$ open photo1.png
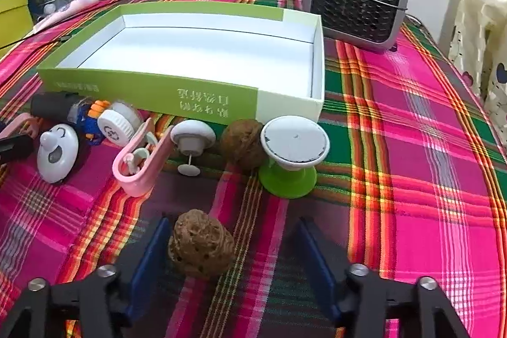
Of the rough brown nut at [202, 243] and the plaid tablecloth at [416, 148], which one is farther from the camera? The plaid tablecloth
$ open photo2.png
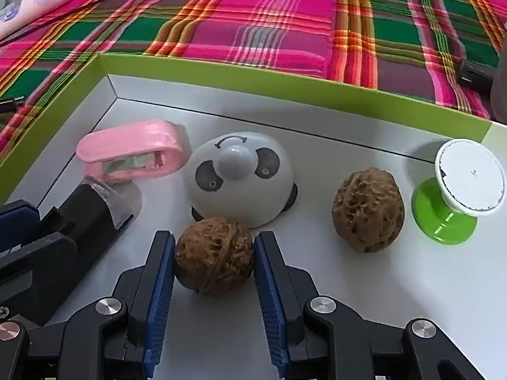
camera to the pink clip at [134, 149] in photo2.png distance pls ~14 cm
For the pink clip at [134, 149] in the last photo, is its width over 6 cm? No
